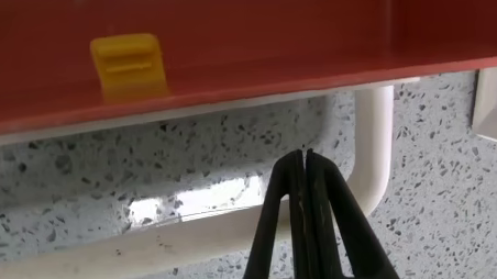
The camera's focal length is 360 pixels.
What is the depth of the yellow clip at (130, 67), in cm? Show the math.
Physical size ≈ 1.7 cm
Edge pixels: (98, 73), (162, 62)
Size in the image = √((162 − 98)² + (73 − 62)²) = 65 px
Depth = focal length × physical size ÷ size in the image = 360 × 1.7 ÷ 65 = 9.4 cm
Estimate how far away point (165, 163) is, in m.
0.137
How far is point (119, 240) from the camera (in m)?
0.123
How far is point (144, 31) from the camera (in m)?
0.119
